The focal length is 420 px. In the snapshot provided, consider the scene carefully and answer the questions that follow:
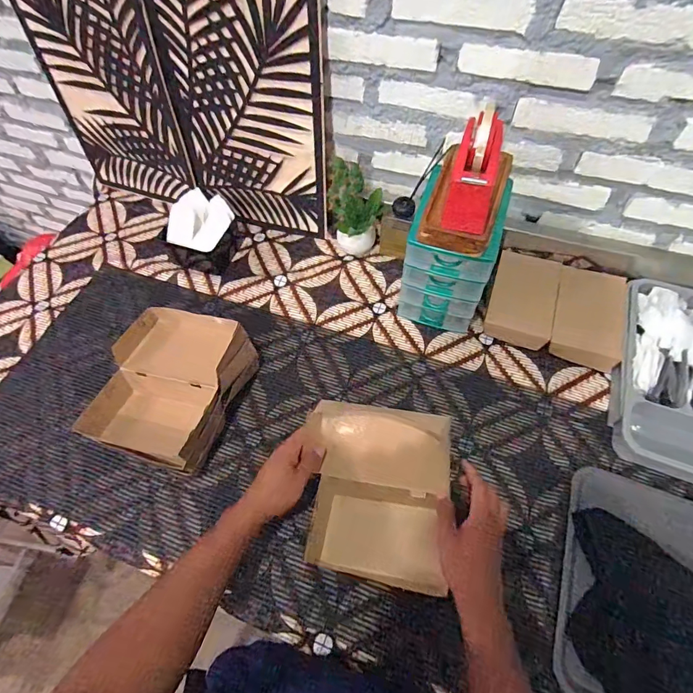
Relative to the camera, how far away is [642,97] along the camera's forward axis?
570 mm

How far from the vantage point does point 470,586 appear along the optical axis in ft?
1.567

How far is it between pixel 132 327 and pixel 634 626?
32.67 inches

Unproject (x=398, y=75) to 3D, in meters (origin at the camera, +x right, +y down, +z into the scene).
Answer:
(0.084, -0.437, 0.655)

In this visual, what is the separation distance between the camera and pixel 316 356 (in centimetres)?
76.4

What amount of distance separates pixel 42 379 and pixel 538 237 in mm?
973

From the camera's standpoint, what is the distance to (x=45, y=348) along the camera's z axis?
807mm

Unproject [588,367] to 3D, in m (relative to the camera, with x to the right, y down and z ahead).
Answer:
(0.409, 0.035, 0.713)

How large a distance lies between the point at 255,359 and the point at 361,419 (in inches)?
8.76

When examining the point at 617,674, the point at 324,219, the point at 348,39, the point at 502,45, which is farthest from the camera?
the point at 324,219

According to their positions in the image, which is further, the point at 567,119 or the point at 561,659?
the point at 567,119

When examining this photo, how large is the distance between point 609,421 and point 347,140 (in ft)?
2.228

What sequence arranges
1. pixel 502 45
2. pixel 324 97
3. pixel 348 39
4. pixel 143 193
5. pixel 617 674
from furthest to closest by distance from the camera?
pixel 143 193
pixel 324 97
pixel 348 39
pixel 502 45
pixel 617 674

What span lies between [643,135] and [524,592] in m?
0.669

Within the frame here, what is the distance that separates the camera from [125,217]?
99.4 cm

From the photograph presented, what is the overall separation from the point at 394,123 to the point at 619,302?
1.677 ft

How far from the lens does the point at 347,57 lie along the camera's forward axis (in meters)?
0.653

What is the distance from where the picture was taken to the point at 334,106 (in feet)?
2.419

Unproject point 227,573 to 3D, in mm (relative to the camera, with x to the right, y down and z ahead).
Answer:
(-134, 255, 479)

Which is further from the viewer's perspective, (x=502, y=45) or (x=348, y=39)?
(x=348, y=39)

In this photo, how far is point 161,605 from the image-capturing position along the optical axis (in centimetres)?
42.8

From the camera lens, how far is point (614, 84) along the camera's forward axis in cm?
56.7
